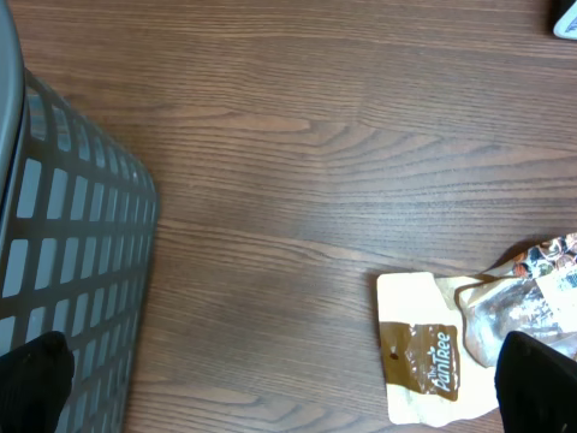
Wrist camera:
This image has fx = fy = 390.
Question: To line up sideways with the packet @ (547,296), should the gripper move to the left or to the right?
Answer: Right.

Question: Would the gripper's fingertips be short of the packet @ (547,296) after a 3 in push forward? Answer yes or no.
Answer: Yes.

